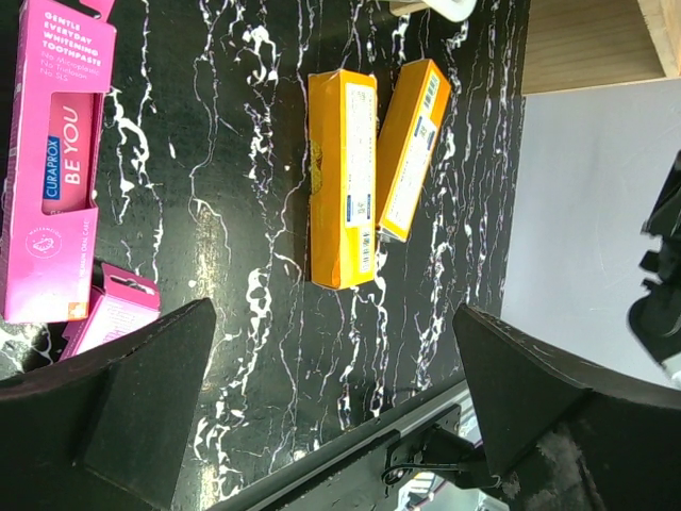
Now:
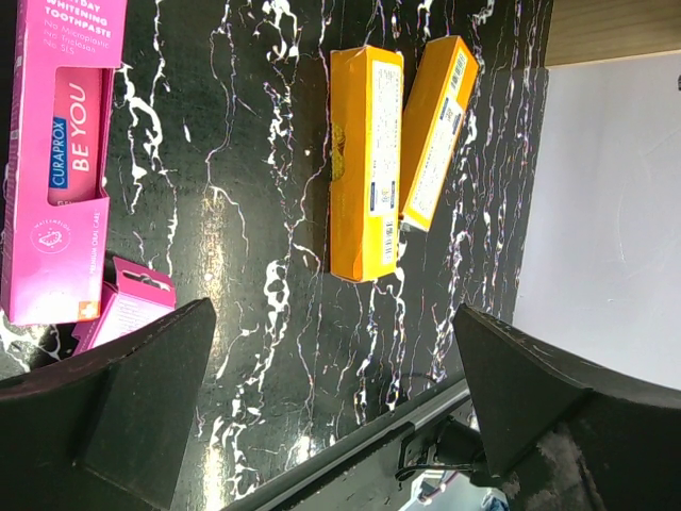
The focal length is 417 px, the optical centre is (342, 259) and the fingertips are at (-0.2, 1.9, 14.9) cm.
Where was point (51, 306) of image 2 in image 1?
[43, 306]
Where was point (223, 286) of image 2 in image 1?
[207, 293]
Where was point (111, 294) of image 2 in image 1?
[98, 296]
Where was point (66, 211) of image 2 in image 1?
[58, 220]
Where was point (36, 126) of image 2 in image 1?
[33, 144]
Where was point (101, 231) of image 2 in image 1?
[90, 238]
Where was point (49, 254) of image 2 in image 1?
[42, 259]
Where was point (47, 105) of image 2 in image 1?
[43, 125]
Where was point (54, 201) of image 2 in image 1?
[48, 211]
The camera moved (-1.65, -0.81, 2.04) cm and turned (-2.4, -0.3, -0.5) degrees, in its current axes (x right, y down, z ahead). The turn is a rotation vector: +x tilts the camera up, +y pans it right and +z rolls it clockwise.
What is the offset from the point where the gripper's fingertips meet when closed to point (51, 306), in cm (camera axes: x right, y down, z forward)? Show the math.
In image 1: (43, 306)
Lens distortion: small
With the camera's turn undone = (43, 306) rotated by (2.4, 0.3, 0.5) degrees = (47, 286)
Shift in y = 286 - 306 = -20 px
Pixels from centre = 286 - 259 = 27 px
Depth = (focal length * move down - pixels from centre * move ahead) / shift = (417 * (-0.81) - 27 * 2.04) / (-20) = (-337.77 - 55.08) / (-20) = -392.85 / (-20) = 19.6 cm
Right of the camera ~ -13.9 cm
Down from the camera ~ 2.2 cm
Offset = (right, down, depth) - fingertips = (-13.9, 2.2, 19.6) - (-0.2, 1.9, 14.9) = (-13.7, 0.3, 4.7) cm
If I closed now, would that point be between the fingertips? no
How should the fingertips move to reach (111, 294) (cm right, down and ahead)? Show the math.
In image 1: (98, 296)
Lens distortion: small
With the camera's turn undone = (98, 296) rotated by (2.4, 0.3, 0.5) degrees = (101, 276)
Shift in y = 276 - 294 = -18 px
Pixels from centre = 276 - 259 = 17 px
Depth = (focal length * move down - pixels from centre * move ahead) / shift = (417 * (-0.81) - 17 * 2.04) / (-18) = (-337.77 - 34.68) / (-18) = -372.45 / (-18) = 20.7 cm
Right of the camera = (x - centre x) * depth / focal length = (111 - 342) * 20.7 / 417 = -11.5 cm
Down from the camera = (y - centre y) * depth / focal length = (294 - 259) * 20.7 / 417 = 1.7 cm
Offset = (right, down, depth) - fingertips = (-11.5, 1.7, 20.7) - (-0.2, 1.9, 14.9) = (-11.3, -0.2, 5.8) cm
If I closed now, would that point be between the fingertips? no
